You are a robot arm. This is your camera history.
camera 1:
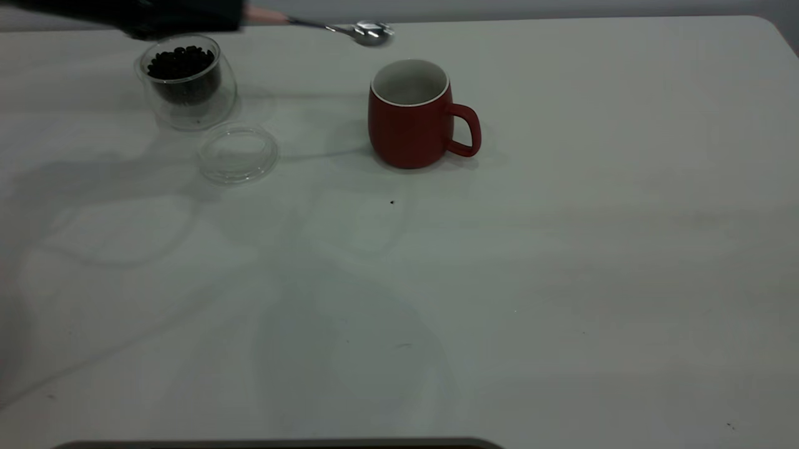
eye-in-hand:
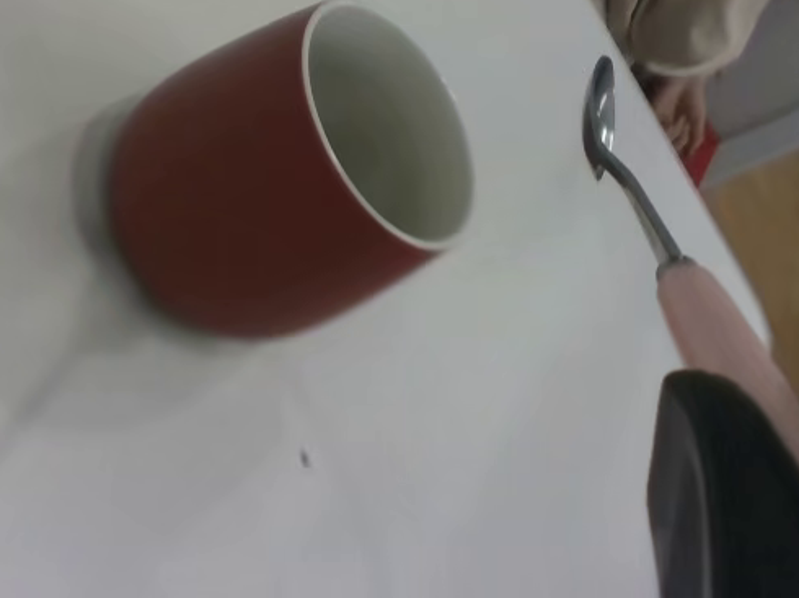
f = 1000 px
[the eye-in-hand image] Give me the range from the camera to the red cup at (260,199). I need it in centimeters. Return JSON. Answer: {"result_cm": 27.0}
